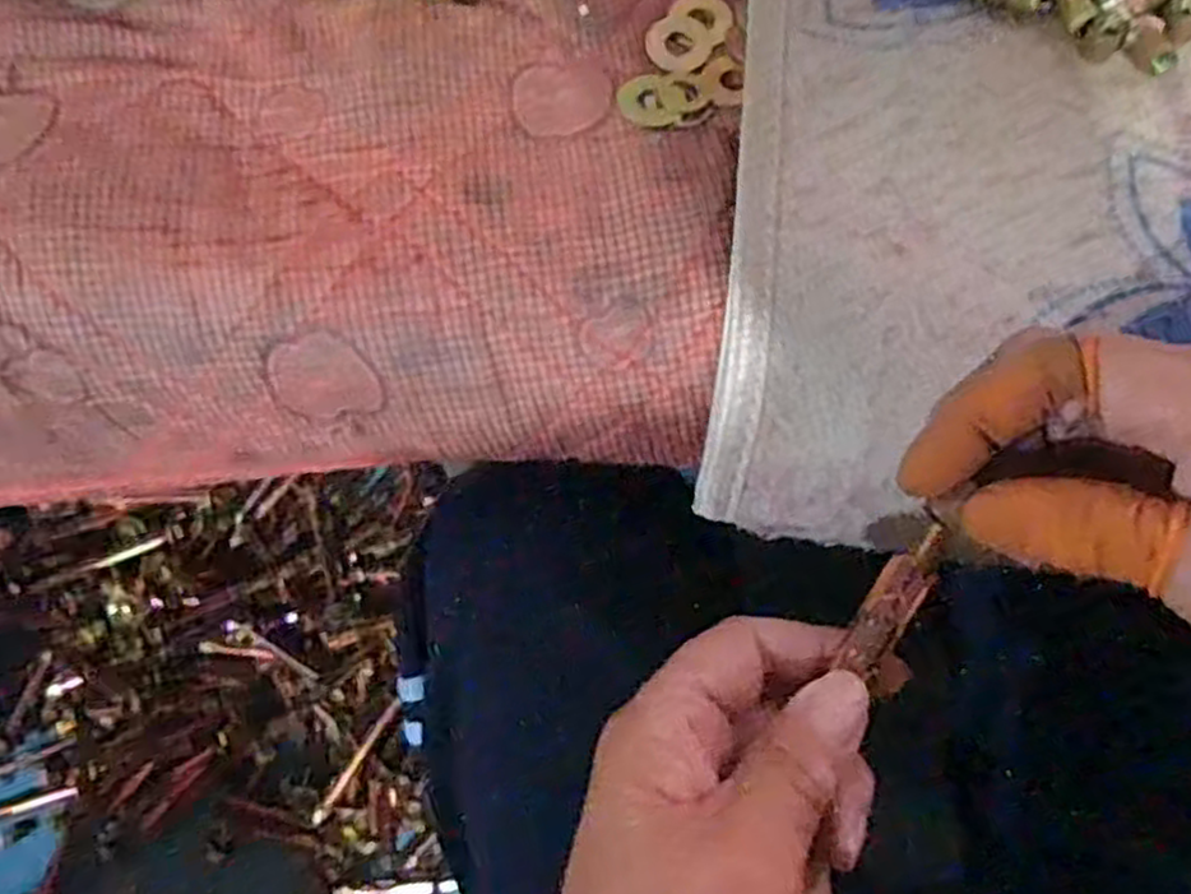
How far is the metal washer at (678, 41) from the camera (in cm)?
33.4
